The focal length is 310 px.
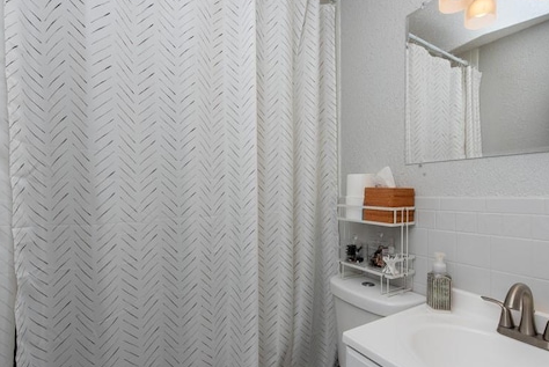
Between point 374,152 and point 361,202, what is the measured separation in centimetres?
25

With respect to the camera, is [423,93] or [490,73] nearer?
[490,73]

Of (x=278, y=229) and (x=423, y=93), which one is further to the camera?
(x=278, y=229)

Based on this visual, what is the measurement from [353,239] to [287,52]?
0.88 metres

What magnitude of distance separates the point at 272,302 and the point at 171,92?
3.02 ft

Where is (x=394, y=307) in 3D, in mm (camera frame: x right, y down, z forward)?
(399, 410, 960)

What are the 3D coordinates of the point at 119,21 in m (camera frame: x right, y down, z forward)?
(-0.50, -0.53, 1.09)

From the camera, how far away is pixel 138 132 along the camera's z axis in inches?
43.6

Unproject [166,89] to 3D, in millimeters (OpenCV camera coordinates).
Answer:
(-376, -331, 1146)

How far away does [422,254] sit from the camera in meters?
1.06

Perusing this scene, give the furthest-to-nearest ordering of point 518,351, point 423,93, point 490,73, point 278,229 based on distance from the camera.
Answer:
point 278,229 > point 423,93 > point 490,73 > point 518,351

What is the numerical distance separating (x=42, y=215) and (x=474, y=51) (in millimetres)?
1429

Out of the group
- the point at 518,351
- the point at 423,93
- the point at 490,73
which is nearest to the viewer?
the point at 518,351

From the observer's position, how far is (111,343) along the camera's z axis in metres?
1.05

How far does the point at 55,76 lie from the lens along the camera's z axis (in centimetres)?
102

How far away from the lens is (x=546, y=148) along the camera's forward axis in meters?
0.75

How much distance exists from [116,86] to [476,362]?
1360mm

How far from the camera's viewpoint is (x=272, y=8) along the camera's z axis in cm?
133

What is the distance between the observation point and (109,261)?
1059mm

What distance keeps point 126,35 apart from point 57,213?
62cm

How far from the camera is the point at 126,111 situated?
1096mm

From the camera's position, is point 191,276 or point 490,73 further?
point 191,276

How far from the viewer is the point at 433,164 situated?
1.04m
